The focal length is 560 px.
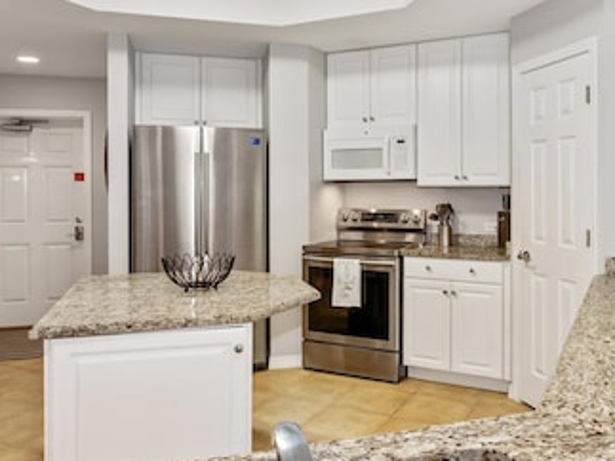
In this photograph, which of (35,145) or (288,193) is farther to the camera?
(35,145)

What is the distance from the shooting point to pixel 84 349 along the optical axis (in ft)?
6.43

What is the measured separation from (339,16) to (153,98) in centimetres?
158

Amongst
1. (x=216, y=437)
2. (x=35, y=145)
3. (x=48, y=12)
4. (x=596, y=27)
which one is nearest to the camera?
(x=216, y=437)

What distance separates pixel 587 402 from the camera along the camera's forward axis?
1.01 meters

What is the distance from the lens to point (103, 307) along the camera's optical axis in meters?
2.14

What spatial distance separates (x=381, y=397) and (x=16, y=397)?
88.7 inches

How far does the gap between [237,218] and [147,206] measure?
0.59 metres

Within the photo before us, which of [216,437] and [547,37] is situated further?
[547,37]

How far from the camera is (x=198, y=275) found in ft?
7.81

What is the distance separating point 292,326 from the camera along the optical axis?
4073 millimetres

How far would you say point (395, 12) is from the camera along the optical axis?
10.5ft

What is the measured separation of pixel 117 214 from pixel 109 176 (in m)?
0.26

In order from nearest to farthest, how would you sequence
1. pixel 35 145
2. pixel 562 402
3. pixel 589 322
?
pixel 562 402
pixel 589 322
pixel 35 145

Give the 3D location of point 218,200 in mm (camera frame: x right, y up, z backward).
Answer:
(-602, 210, -3957)

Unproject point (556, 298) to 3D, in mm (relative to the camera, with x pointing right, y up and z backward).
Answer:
(1378, -370, -2998)

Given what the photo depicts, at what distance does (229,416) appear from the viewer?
206 centimetres

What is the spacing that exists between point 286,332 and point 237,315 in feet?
7.01

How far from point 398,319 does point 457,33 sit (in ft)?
6.38

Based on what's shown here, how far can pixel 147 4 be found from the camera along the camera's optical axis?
11.0 feet

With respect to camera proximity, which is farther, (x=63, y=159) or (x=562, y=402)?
(x=63, y=159)

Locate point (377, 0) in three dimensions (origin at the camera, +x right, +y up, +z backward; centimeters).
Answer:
(41, 133, -318)

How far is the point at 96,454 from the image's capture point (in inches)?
79.6
